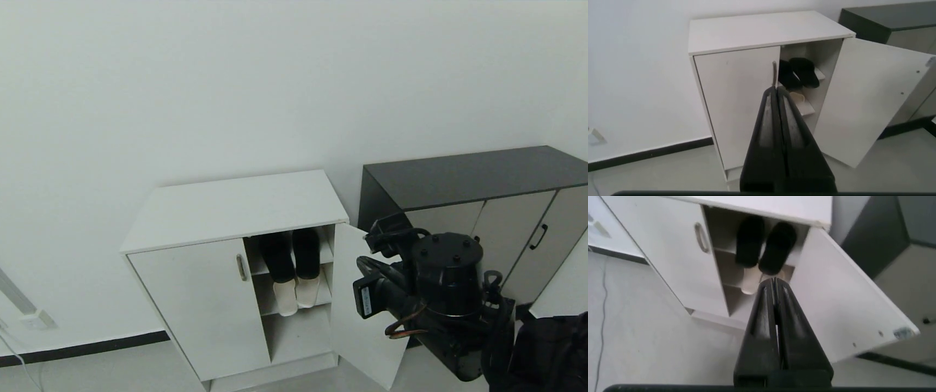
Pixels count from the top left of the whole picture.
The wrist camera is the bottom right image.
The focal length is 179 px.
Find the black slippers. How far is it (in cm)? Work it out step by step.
Position in the image: (777, 248)
Endpoints: (766, 243), (788, 254)
Span in the image = sqrt((788 - 766)^2 + (254 - 243)^2) = 25 px
True span ≈ 9.3 cm
Depth = focal length * true span / span in the image = 179 * 9.3 / 25 = 66.6 cm
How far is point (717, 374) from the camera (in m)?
1.07
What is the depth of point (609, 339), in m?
1.12
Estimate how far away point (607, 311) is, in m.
1.20
